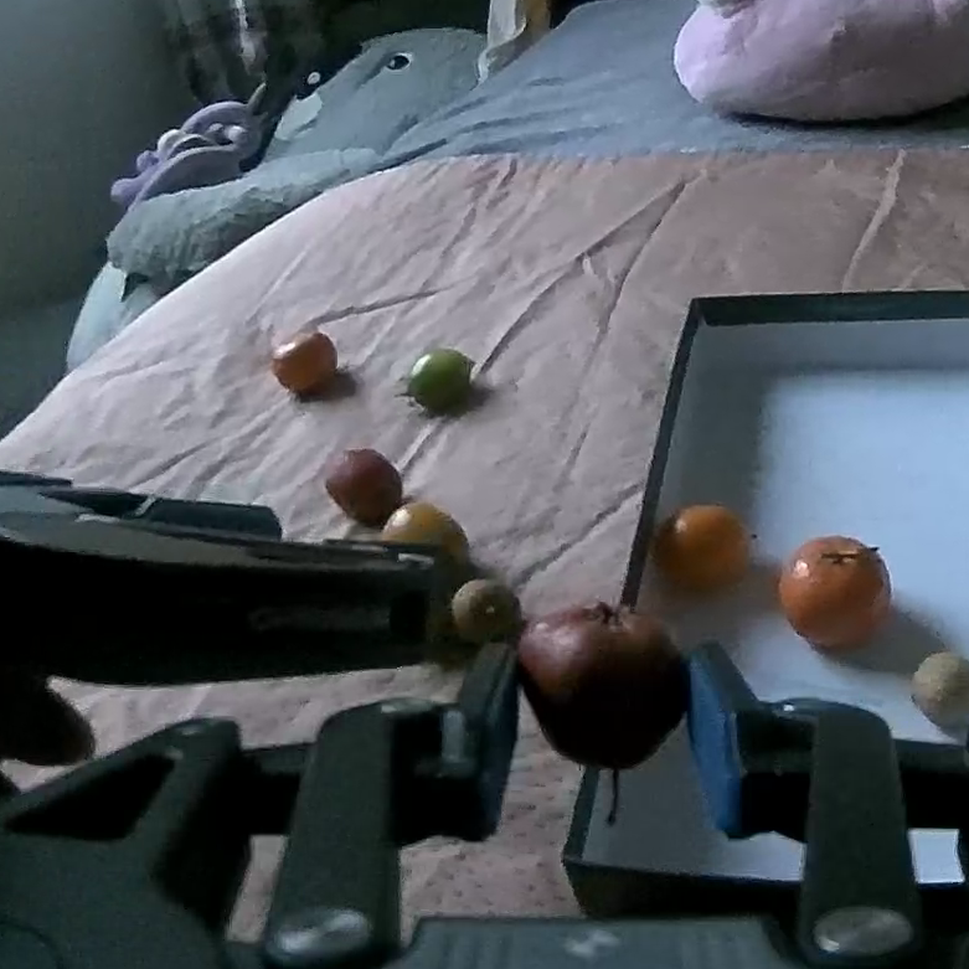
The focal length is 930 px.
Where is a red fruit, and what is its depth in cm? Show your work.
Position in the image: (831, 582)
Endpoints: (778, 592), (890, 592)
Apparent size = 890 - 778 = 112 px
Real size ≈ 4.0 cm
Depth = focal length · real size / apparent size = 930 · 4.0 / 112 = 33.2 cm
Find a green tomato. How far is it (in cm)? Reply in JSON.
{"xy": [439, 381], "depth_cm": 49.5}
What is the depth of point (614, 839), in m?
0.27
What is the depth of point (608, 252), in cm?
60.4
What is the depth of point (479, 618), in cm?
34.6
